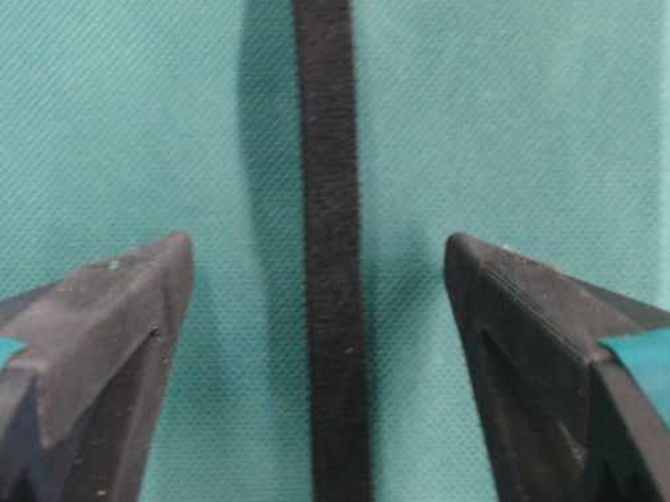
<question>So how far away from us is the point at (662, 182) in this picture in inches?</question>
<answer>6.4 inches</answer>
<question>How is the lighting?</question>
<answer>Soft, with faint shadows.</answer>
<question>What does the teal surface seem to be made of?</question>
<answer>It seems to be made of woven fabric.</answer>
<question>Distance of the strip near (331, 254) from the lens in inches?</question>
<answer>5.9 inches</answer>
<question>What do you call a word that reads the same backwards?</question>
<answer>A palindrome.</answer>
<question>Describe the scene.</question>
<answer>A long, straight dark strip runs from top to bottom across a teal, textured surface. Two dark gripper fingers, with touches of teal, reach in from the lower left and lower right on either side of it.</answer>
